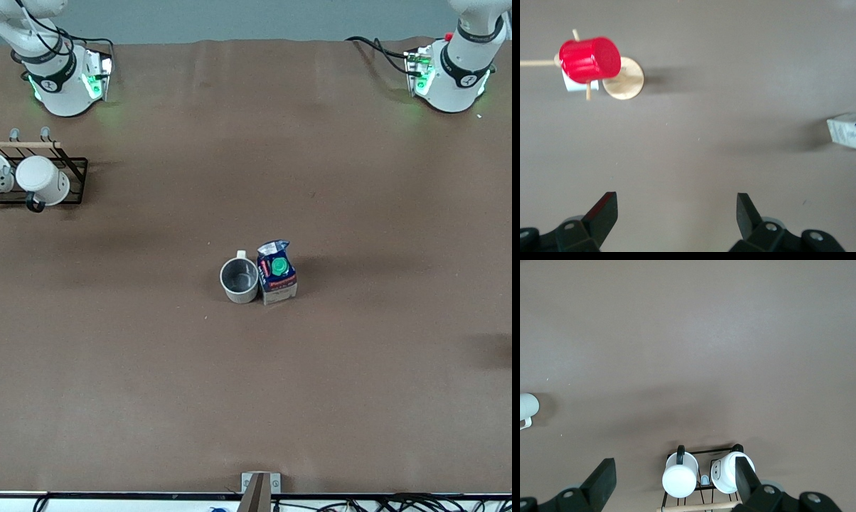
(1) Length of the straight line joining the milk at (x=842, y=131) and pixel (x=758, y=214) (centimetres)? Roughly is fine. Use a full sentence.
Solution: The straight-line distance between the milk at (x=842, y=131) and pixel (x=758, y=214) is 59 centimeters.
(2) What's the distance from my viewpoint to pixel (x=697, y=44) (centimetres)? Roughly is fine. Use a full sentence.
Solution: The range from the camera to pixel (x=697, y=44) is 59 centimeters.
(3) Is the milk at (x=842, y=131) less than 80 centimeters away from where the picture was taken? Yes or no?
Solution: yes
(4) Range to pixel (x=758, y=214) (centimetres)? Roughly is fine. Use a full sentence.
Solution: Relative to the camera, pixel (x=758, y=214) sits at a depth of 12 centimeters.
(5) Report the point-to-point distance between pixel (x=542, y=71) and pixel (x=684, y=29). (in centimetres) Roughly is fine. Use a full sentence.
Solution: The distance from pixel (x=542, y=71) to pixel (x=684, y=29) is 45 centimeters.
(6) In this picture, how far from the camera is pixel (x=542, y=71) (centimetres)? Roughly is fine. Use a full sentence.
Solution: Judging by eye, pixel (x=542, y=71) is 62 centimeters from the camera.
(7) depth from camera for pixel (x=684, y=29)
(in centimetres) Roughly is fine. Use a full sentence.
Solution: Pixel (x=684, y=29) has a depth from the camera of 59 centimeters.
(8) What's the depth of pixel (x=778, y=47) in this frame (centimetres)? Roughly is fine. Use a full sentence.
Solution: In camera coordinates, pixel (x=778, y=47) has a depth of 59 centimeters.
